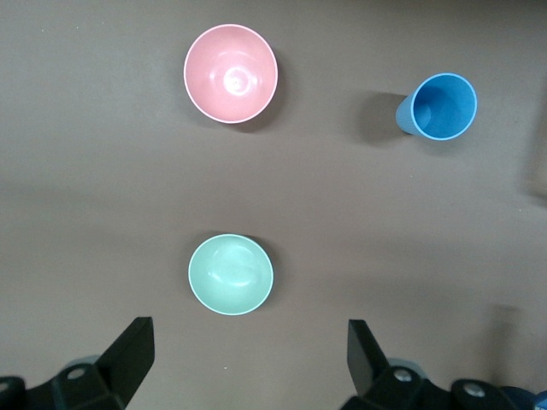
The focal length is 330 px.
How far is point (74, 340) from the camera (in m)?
0.617
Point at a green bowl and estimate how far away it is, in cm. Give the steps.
Location: (231, 271)
Endpoints: (189, 274), (273, 274)
Apparent size = 273 - 189 = 84 px
Physical size ~ 13.7 cm
Depth = focal length * physical size / apparent size = 330 * 13.7 / 84 = 53.8 cm
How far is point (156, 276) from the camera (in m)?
0.588
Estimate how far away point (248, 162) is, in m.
0.547
